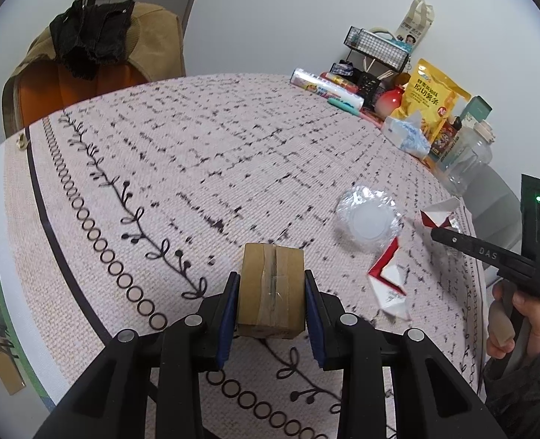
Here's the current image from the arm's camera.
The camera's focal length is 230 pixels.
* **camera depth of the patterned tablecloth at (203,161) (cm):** 21
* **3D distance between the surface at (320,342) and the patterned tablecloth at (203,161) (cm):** 19
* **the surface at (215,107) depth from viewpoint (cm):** 30
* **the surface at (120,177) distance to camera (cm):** 16
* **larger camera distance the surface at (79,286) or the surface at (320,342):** surface at (79,286)
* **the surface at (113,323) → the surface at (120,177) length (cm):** 12
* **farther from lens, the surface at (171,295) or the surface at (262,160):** surface at (262,160)
